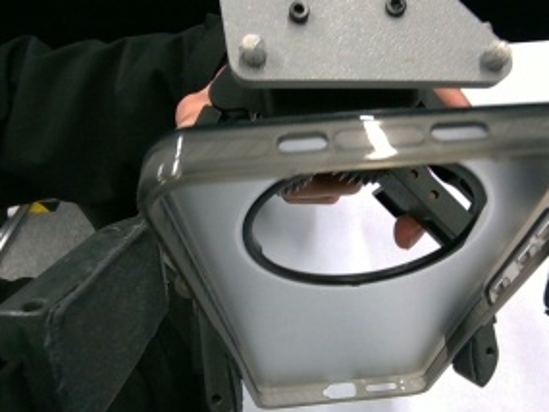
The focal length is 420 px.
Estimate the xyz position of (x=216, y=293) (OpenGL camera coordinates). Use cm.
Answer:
(-1.2, -1.9, -9.2)

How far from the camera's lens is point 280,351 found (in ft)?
0.455

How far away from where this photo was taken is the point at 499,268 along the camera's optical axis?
8.6 centimetres

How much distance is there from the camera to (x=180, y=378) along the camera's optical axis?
1.048 ft

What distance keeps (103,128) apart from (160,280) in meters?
0.218

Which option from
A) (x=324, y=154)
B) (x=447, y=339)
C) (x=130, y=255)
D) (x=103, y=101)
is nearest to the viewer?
(x=324, y=154)

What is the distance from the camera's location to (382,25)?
0.078m

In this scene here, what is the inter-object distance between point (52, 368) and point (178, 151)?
40mm

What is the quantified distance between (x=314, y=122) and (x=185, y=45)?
22.6cm

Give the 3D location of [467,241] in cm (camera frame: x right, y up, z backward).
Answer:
(3.8, -0.7, -7.8)

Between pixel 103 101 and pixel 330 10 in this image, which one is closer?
pixel 330 10

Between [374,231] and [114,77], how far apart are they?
0.209 meters

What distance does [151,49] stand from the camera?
0.898ft

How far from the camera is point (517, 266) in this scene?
3.41 inches

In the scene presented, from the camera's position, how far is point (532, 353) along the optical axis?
232 mm

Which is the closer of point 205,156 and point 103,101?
point 205,156

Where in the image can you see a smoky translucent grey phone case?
(372, 262)

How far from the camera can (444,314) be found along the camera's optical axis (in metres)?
0.110
